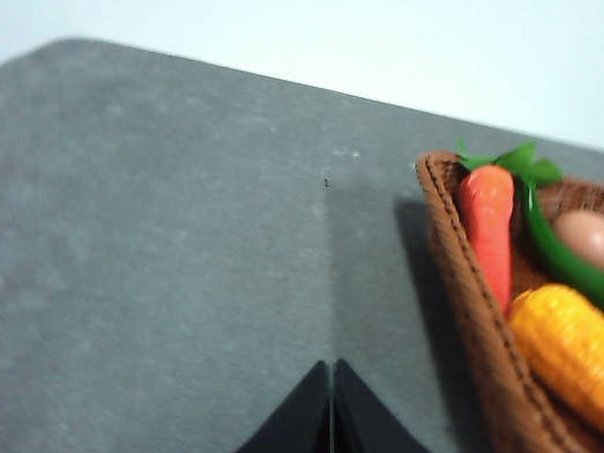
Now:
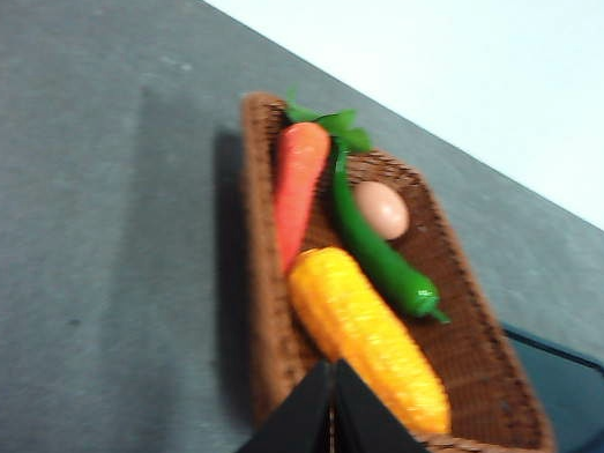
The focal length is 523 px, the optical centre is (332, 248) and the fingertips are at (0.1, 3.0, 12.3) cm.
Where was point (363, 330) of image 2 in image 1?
out of view
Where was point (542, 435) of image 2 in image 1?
out of view
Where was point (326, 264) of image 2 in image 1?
[549, 303]
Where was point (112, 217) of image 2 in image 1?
[321, 296]
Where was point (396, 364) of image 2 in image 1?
out of view
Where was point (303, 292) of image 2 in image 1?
[530, 339]
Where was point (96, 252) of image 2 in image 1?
[313, 329]
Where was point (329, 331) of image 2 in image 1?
[573, 378]
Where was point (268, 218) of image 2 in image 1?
[474, 265]
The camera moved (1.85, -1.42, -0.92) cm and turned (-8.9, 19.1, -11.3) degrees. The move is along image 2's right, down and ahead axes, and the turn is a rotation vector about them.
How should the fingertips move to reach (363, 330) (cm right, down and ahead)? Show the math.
In image 1: out of view, so can't triangulate
Depth ≈ 30.8 cm
Right of the camera = (x − centre x) × depth / focal length = (363 − 332) × 30.8 / 523 = 1.8 cm
Down from the camera = (y − centre y) × depth / focal length = (330 − 248) × 30.8 / 523 = 4.8 cm
Offset = (right, down, depth) − fingertips = (1.8, 4.8, 30.8) − (0.1, 3.0, 12.3) = (1.7, 1.8, 18.5) cm
Between the fingers? no
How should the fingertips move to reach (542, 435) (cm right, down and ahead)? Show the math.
In image 1: out of view, so can't triangulate
Depth ≈ 31.7 cm
Right of the camera ≈ 12.6 cm
Down from the camera ≈ 11.2 cm
Offset = (right, down, depth) − fingertips = (12.6, 11.2, 31.7) − (0.1, 3.0, 12.3) = (12.5, 8.2, 19.4) cm
Between the fingers? no
